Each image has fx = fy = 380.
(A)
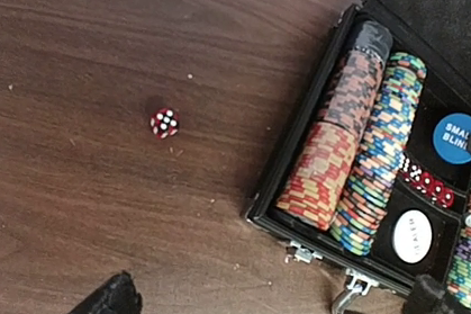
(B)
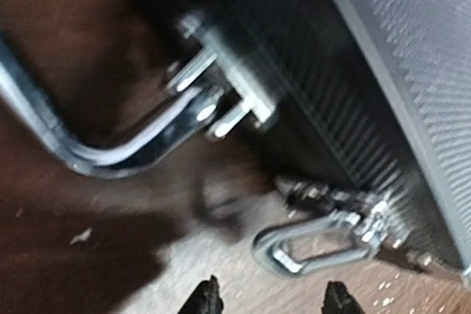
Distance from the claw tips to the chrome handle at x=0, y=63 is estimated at 9 centimetres.
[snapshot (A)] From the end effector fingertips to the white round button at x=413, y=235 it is 26 centimetres.
